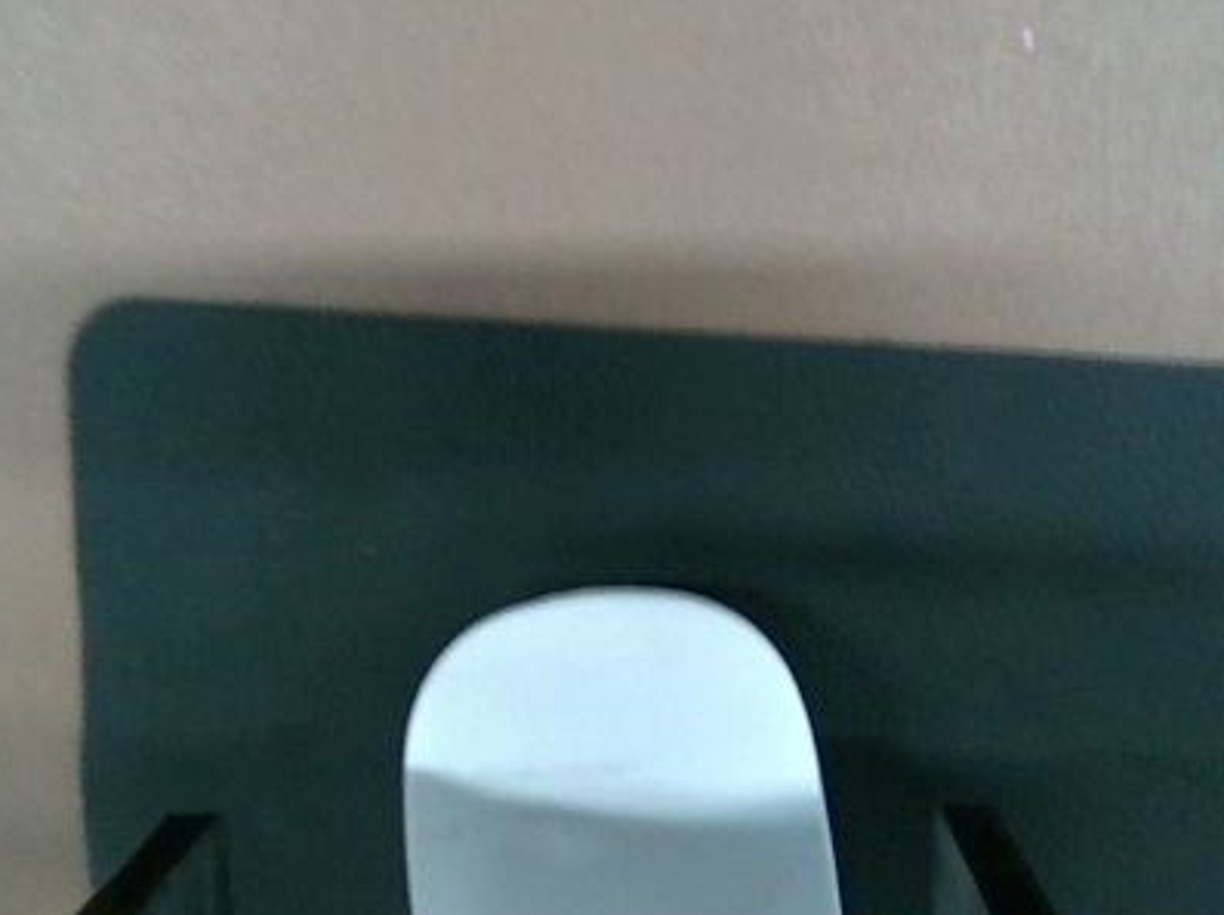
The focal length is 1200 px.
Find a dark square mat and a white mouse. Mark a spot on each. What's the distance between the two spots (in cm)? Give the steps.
Dark square mat: pixel (1210, 556), depth ≈ 16.0 cm
White mouse: pixel (627, 864), depth ≈ 15.7 cm
Gap across the image ≈ 8.8 cm
Depth gap = 16.0 − 15.7 = 0.3 cm
Straight-line distance = √(gap across the image² + depth gap²) = √(8.8² + 0.3²) = 8.8 cm
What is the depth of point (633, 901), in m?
0.16
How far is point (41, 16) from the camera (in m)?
0.17
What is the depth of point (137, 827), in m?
0.19
